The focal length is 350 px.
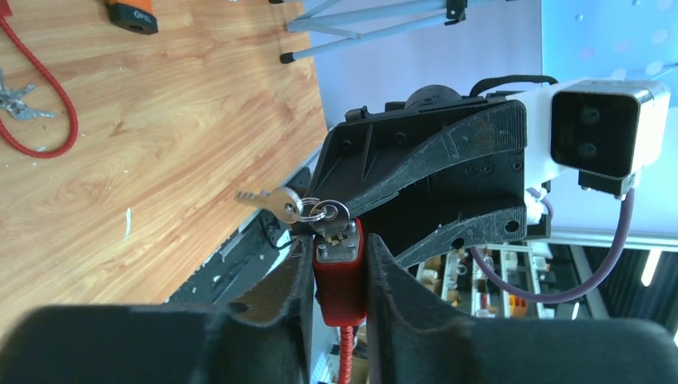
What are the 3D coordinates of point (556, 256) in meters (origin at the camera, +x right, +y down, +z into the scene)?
(2.842, 0.821, 4.605)

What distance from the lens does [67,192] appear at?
0.313m

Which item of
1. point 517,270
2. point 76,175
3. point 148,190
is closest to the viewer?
point 76,175

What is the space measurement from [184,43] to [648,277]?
4568 millimetres

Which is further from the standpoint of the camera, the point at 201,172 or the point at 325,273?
the point at 201,172

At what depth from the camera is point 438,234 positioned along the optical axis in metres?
0.178

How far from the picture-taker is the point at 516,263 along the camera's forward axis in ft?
17.094

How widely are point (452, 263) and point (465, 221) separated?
542.4 centimetres

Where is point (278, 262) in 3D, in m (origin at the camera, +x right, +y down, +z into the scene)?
(-0.126, 0.126, 0.652)

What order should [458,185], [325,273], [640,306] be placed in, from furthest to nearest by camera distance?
[640,306] → [458,185] → [325,273]

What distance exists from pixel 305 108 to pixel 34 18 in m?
0.490

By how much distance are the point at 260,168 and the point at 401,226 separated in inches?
17.60

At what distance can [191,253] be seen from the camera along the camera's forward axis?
45.6 cm

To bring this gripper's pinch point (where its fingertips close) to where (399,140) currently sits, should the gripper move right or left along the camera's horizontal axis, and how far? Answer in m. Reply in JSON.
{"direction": "right", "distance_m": 0.030}

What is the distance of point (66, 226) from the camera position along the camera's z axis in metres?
0.313

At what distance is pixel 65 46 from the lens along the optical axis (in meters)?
0.308

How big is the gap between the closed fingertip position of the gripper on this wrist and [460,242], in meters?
0.075

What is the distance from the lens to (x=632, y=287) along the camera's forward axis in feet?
12.092

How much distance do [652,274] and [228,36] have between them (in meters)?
4.456

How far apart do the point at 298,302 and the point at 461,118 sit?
13.3 cm

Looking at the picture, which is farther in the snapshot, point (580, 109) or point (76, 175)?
point (76, 175)

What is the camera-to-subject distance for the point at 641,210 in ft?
2.465

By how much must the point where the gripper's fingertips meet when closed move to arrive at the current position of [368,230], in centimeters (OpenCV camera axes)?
(1.5, 0.2, 4.2)

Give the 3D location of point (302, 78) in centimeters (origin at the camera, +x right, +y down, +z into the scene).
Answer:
(-9.0, -24.6, 73.0)

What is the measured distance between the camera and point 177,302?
1.428 ft

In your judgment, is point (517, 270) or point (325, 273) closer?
point (325, 273)

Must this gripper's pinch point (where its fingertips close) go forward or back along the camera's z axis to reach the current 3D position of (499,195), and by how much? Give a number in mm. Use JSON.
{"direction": "forward", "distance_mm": 44}
